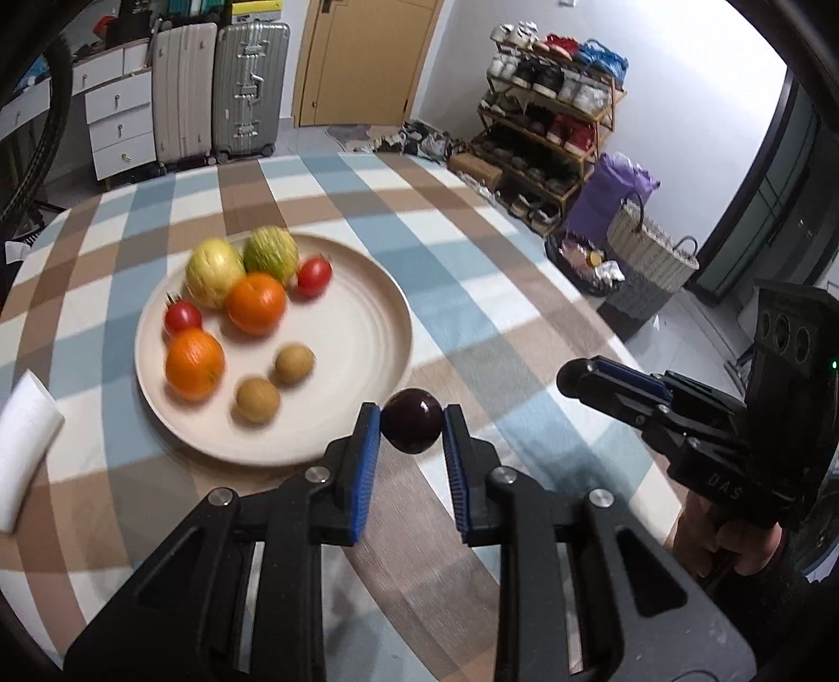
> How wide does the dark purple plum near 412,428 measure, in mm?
About 25 mm across.
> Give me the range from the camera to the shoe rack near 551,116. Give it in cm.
The shoe rack near 551,116 sits about 119.9 cm away.
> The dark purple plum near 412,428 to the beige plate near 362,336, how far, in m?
Estimated: 0.129 m.
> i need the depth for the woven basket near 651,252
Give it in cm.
Maybe 77.7 cm.
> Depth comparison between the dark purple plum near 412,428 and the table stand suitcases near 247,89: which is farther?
It's the table stand suitcases.
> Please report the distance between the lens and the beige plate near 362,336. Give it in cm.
Around 23.6 cm.
